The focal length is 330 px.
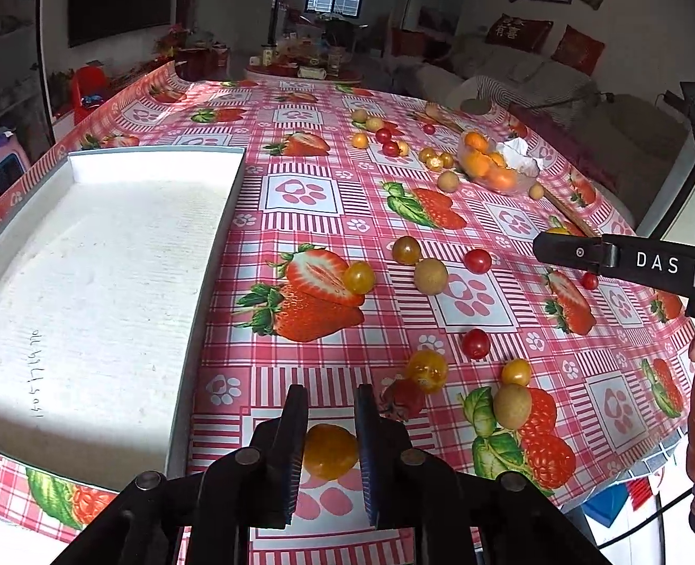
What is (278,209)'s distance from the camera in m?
0.274

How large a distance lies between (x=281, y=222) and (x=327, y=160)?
0.455 ft

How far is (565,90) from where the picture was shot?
141.3cm

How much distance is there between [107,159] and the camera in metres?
0.255

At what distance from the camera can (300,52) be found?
1.657m

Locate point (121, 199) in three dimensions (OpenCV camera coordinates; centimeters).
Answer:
(-20.9, -8.2, 24.6)

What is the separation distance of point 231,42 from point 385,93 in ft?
13.751

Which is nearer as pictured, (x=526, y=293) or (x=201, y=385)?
(x=201, y=385)

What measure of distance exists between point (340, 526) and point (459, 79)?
9.119 feet

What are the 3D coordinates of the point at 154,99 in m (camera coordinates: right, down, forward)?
(-0.339, -0.341, 0.448)

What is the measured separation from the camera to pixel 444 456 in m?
0.153

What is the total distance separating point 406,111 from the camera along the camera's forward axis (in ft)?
2.013

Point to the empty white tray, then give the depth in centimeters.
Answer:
[79,286], 17.1 centimeters

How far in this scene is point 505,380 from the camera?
187 mm

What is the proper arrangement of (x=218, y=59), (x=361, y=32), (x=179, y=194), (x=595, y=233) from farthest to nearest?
1. (x=361, y=32)
2. (x=218, y=59)
3. (x=595, y=233)
4. (x=179, y=194)

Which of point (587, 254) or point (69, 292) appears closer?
point (587, 254)

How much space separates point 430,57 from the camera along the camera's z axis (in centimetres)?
305.0

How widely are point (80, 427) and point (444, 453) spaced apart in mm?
197
